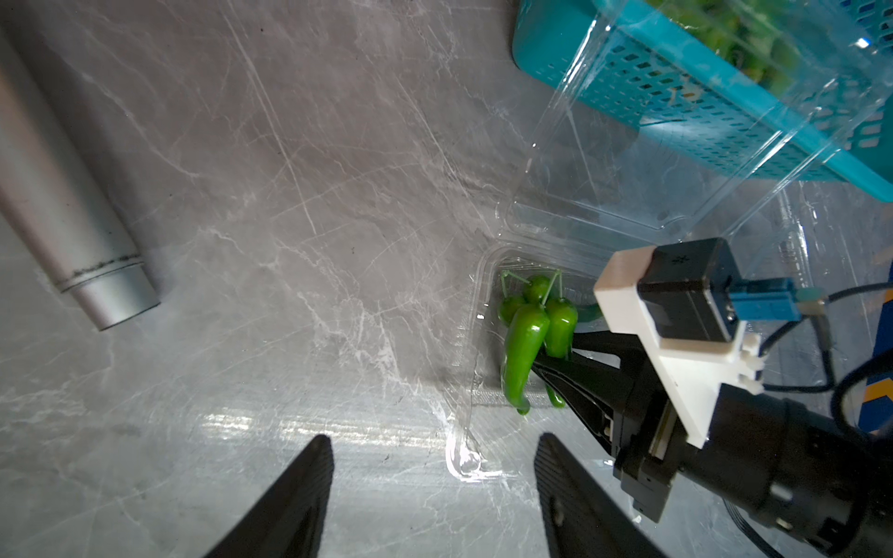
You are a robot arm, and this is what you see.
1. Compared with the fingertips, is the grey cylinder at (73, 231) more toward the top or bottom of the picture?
top
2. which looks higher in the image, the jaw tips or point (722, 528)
the jaw tips
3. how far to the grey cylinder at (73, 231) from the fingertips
17.3 cm
